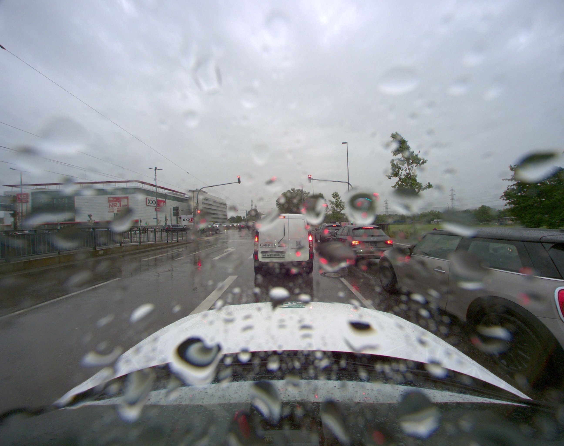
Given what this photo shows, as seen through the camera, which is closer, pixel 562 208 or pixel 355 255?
pixel 355 255

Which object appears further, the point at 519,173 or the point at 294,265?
the point at 519,173

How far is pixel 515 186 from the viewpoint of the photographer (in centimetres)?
3062

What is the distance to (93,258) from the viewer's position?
887 cm

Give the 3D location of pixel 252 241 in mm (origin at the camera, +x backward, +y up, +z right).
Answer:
(-5891, -546, -928)

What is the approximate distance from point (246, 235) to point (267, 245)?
0.63 m

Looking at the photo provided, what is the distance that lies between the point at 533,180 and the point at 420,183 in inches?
1158

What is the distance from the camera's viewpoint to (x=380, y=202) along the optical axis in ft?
72.9

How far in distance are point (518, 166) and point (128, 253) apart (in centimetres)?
4657

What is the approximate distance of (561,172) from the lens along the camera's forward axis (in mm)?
25998

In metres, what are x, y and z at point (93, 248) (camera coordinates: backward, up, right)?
(-9.69, -1.21, -8.82)

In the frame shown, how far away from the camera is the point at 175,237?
630 inches

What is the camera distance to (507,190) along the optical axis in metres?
33.5

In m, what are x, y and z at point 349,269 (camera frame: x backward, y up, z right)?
(-7.41, -1.66, 2.22)

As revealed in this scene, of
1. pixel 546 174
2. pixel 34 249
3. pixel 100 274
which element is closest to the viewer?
pixel 34 249

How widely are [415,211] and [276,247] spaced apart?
1485cm

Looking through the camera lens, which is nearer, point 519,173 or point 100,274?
point 100,274

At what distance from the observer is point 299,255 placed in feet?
19.3

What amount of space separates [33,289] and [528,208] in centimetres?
4672

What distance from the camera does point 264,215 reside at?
5987mm

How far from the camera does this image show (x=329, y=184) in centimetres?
2344

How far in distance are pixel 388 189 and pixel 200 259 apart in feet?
69.7

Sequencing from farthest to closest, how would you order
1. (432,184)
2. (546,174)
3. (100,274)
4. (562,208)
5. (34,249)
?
(546,174), (562,208), (432,184), (100,274), (34,249)
